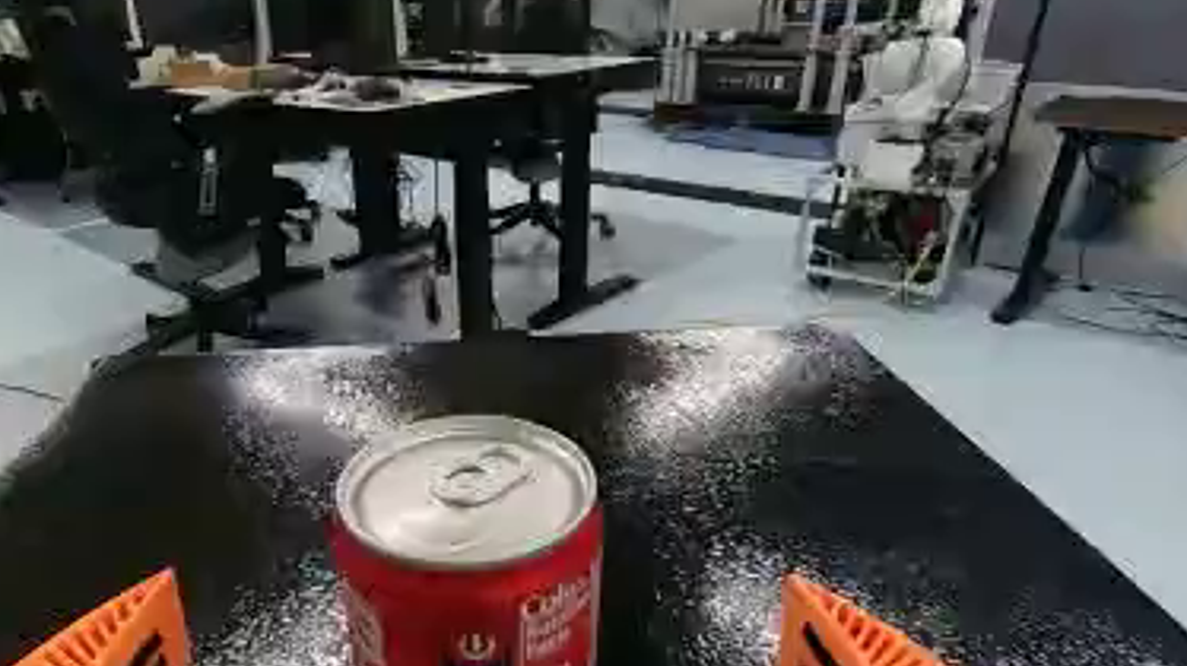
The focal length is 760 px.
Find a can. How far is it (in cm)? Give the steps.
Pixel: (468, 531)
Opposite edges: (350, 646), (595, 646)
Apparent size = 595 - 350 = 245 px
Actual size ≈ 5.1 cm
Depth = focal length · actual size / apparent size = 760 · 5.1 / 245 = 15.8 cm
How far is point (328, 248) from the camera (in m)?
3.424
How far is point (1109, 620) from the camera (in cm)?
25.6
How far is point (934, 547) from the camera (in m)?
0.292
